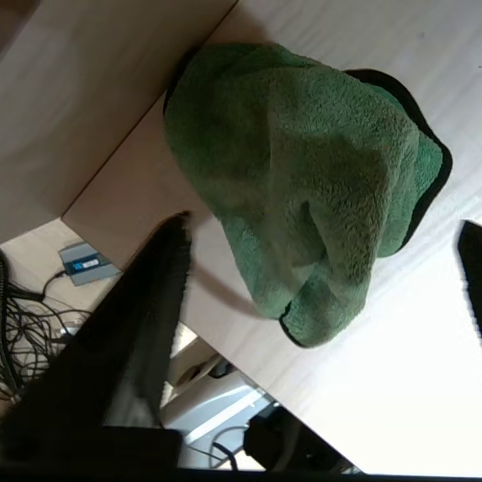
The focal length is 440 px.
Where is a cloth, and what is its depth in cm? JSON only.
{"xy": [305, 174], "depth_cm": 17.8}
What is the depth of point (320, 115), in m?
0.180
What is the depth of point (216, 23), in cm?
24.8
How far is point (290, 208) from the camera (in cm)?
18.9
